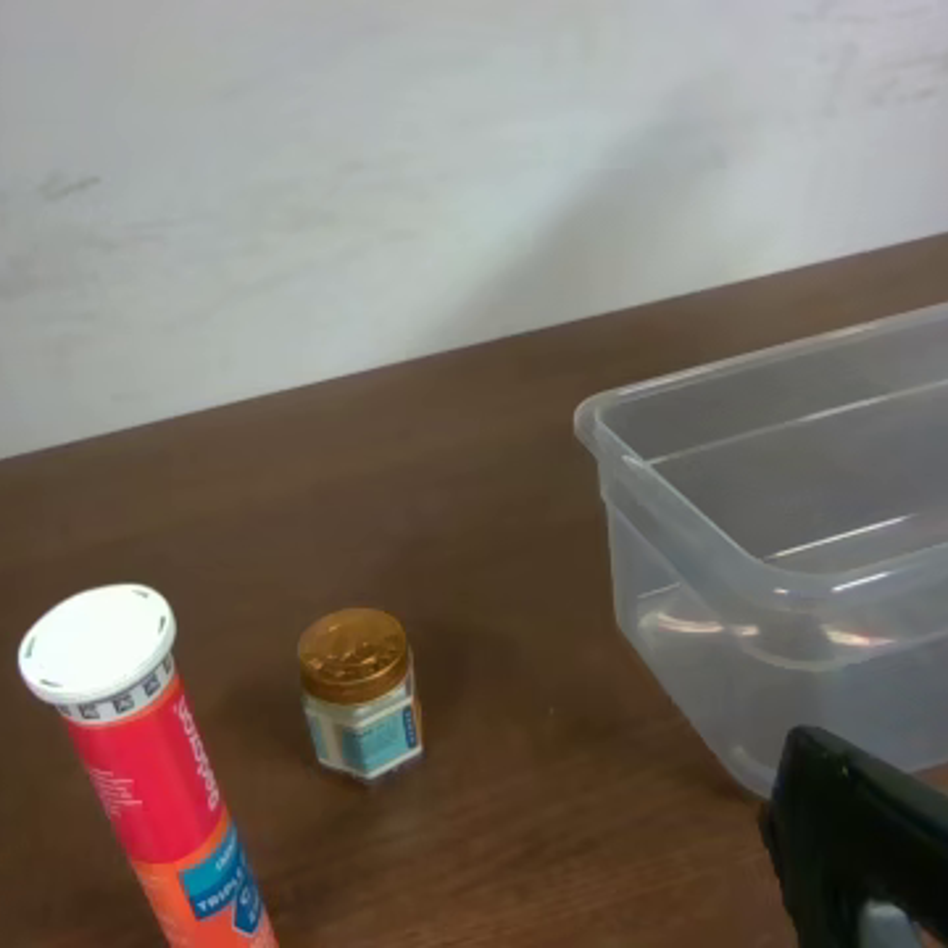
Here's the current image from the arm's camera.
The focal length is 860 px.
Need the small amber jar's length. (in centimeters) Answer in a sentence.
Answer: My estimate is 6.2 centimetres.
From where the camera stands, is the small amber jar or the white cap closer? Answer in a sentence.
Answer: The white cap is nearer the lens.
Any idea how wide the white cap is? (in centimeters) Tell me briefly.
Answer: About 3.1 centimetres, judging by the image.
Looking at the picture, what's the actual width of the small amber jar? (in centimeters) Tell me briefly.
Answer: Approximately 3.9 centimetres.
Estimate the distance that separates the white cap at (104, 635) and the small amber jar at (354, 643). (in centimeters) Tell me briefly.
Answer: Approximately 12.9 centimetres.
